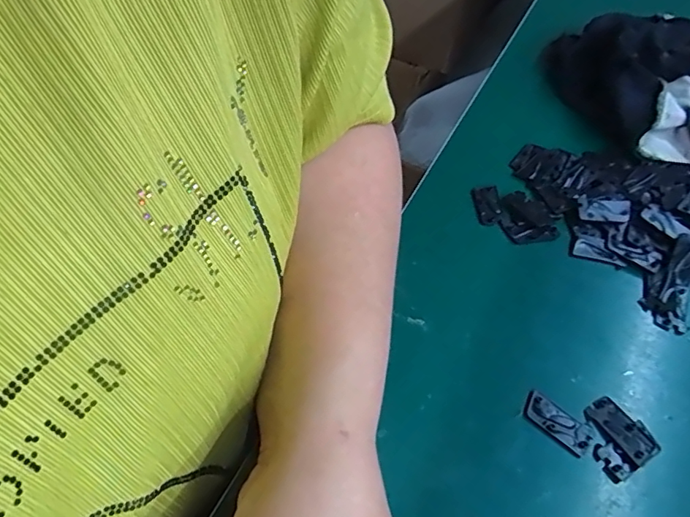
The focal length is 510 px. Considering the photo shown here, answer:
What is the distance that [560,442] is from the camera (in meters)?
0.270

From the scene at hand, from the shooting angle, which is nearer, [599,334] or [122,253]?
[122,253]

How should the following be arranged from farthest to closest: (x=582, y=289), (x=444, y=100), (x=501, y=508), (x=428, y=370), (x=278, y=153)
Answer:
(x=444, y=100) → (x=582, y=289) → (x=428, y=370) → (x=501, y=508) → (x=278, y=153)

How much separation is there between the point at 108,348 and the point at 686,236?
349 millimetres

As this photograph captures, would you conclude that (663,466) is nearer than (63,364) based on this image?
No

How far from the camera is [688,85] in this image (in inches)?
15.81

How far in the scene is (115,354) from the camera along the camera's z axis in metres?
0.156

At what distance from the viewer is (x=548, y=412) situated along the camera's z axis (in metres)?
0.276

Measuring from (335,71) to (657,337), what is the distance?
24.2 cm

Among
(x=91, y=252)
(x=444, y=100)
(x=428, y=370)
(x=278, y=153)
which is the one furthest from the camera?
(x=444, y=100)

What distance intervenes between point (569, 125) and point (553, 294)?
16.8 cm

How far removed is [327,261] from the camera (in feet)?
0.758

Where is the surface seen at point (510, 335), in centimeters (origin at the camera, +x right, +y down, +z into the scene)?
(9.4, 4.4, 29.9)

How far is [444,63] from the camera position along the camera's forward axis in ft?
3.434

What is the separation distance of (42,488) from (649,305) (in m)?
0.327

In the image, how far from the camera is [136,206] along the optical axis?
147mm

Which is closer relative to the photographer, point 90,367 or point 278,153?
point 90,367

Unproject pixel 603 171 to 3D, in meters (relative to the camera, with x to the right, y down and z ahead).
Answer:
(0.182, -0.062, 0.375)

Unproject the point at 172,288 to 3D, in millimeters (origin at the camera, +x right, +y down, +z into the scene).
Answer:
(-56, 10, 162)

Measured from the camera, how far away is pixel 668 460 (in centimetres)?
26.9

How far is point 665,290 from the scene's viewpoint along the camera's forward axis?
0.328 metres

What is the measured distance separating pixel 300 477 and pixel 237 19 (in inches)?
6.09

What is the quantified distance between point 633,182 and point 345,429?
0.291 metres
